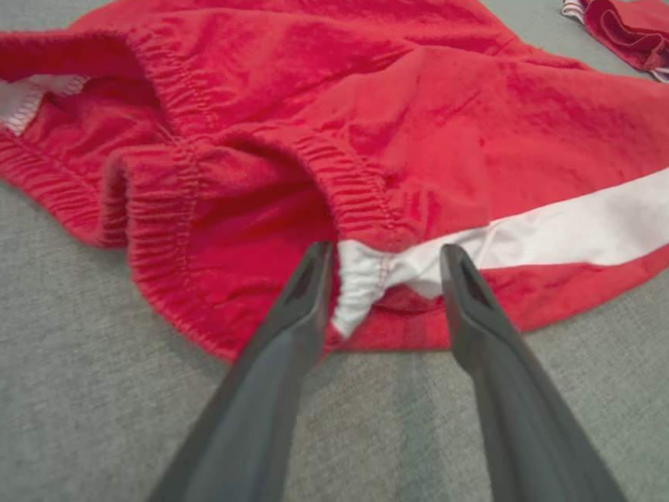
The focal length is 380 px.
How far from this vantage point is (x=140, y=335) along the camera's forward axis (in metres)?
0.11

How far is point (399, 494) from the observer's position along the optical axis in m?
0.10

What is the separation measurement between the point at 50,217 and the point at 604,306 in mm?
202

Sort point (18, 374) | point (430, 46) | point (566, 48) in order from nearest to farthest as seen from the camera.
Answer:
1. point (18, 374)
2. point (430, 46)
3. point (566, 48)

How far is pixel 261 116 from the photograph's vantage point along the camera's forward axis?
14.9 cm

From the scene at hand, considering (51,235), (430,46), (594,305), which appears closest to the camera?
(51,235)

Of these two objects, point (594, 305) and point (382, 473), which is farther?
point (594, 305)

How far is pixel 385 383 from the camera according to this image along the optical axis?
0.12 m

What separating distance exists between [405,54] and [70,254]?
6.07 inches

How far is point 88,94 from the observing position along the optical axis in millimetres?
146

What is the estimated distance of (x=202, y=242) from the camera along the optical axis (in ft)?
0.38

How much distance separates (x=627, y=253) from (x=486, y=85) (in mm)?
100

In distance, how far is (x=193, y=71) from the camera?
13.8 centimetres

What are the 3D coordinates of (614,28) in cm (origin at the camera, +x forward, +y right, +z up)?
(30.3, 25.1, 20.1)

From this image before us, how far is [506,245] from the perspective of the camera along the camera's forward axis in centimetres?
14.0

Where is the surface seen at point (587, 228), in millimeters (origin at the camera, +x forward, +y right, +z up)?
(148, 106, 9)

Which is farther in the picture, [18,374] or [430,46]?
[430,46]

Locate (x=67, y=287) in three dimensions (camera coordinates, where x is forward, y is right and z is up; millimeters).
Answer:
(114, -76, -10)

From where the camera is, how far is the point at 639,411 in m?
0.13

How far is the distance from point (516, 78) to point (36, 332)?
8.30 inches

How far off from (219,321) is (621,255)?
0.16 meters

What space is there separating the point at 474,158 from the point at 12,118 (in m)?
0.17

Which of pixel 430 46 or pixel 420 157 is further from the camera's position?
pixel 430 46
